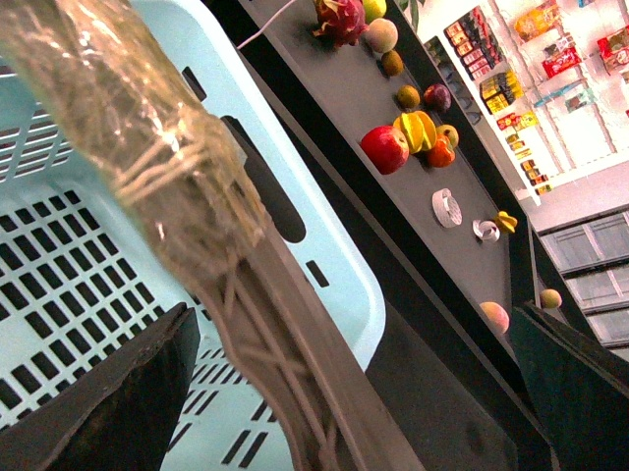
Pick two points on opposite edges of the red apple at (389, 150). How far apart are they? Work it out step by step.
Real span ~ 9.4 cm
Edges: (373, 128), (401, 166)
Span in pixels = sqrt((401 - 373)**2 + (166 - 128)**2) = 47 px
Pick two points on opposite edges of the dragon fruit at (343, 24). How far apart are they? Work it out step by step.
Real span ~ 10.1 cm
Edges: (319, 24), (365, 24)
Span in pixels = 365 - 319 = 46 px
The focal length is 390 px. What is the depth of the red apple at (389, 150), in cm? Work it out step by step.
Distance from the camera = focal length * real span / span in pixels = 390 * 9.4 / 47 = 78.0 cm
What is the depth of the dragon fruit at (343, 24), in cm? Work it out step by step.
Distance from the camera = focal length * real span / span in pixels = 390 * 10.1 / 46 = 85.6 cm
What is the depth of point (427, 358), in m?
0.714
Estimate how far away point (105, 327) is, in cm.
32.7
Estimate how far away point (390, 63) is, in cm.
103.9
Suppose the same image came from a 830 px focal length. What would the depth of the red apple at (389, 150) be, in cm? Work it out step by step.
Distance from the camera = focal length * real span / span in pixels = 830 * 9.4 / 47 = 166.0 cm
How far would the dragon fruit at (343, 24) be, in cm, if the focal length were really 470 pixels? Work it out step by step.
Distance from the camera = focal length * real span / span in pixels = 470 * 10.1 / 46 = 103.2 cm
